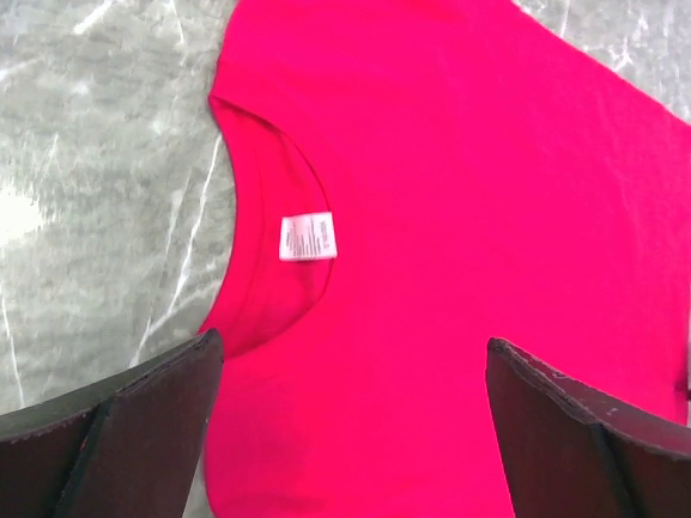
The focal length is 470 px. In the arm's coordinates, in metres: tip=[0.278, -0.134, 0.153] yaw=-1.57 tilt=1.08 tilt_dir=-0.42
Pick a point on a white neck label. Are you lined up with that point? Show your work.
White neck label: pixel (307, 238)
Going straight down, the gripper lands at: (211, 330)
Gap right in the image ≈ 0.055 m
Gap up in the image ≈ 0.057 m
Image right, in the arm's axes = (cos(yaw), sin(yaw)) = (cos(-1.57), sin(-1.57)) = (0.001, -1.000)
Image up, in the arm's axes = (-sin(yaw), cos(yaw)) = (1.000, 0.001)
Move = gap right × image right + gap up × image up = 0.055 × (0.001, -1.000) + 0.057 × (1.000, 0.001) = (0.057, -0.055) m
Goal = tip + move = (0.278, -0.134) + (0.057, -0.055) = (0.335, -0.189) m
Length of the move = √(0.057² + (-0.055)²) = 0.079 m
Lined up (within 0.02 m)? 0.079 ≥ 0.02, so no
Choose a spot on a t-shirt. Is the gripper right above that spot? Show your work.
T-shirt: pixel (496, 190)
Going straight down, the gripper lands at: (211, 330)
Gap right in the image ≈ 0.235 m
Gap up in the image ≈ 0.118 m
Image right, in the arm's axes = (cos(yaw), sin(yaw)) = (cos(-1.57), sin(-1.57)) = (0.001, -1.000)
Image up, in the arm's axes = (-sin(yaw), cos(yaw)) = (1.000, 0.001)
Move = gap right × image right + gap up × image up = 0.235 × (0.001, -1.000) + 0.118 × (1.000, 0.001) = (0.118, -0.235) m
Goal = tip + move = (0.278, -0.134) + (0.118, -0.235) = (0.396, -0.369) m
Length of the move = √(0.118² + (-0.235)²) = 0.263 m
Lined up (within 0.02 m)? 0.263 ≥ 0.02, so no
